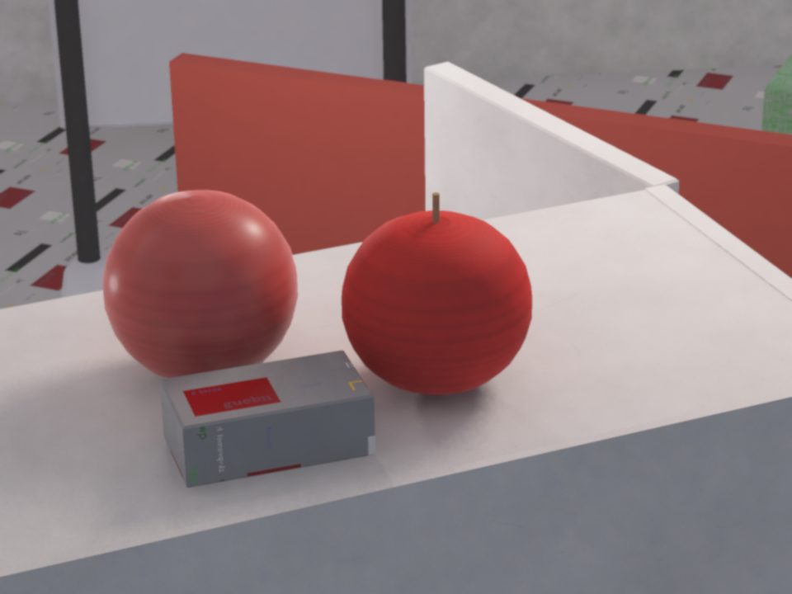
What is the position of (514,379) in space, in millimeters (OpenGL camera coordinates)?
(41, -28, -731)

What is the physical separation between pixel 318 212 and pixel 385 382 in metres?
0.786

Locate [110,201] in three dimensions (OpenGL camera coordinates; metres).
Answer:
(-0.527, 0.176, -3.891)

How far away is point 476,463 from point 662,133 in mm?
730

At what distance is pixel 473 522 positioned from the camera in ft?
2.252

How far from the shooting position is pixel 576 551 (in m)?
0.708

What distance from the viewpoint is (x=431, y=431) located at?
0.699 meters

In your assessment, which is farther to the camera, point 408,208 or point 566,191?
point 408,208

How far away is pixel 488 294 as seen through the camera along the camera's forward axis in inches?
27.17

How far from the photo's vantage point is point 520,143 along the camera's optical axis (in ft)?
3.141

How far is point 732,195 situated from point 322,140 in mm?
295

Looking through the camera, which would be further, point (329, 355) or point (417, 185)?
point (417, 185)

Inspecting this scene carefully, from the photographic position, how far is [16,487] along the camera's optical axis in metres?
0.672

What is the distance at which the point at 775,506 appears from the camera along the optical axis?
2.409 feet

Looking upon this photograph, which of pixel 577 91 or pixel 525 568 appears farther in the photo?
pixel 577 91

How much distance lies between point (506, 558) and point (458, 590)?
1.9cm

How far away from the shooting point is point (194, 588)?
655 mm
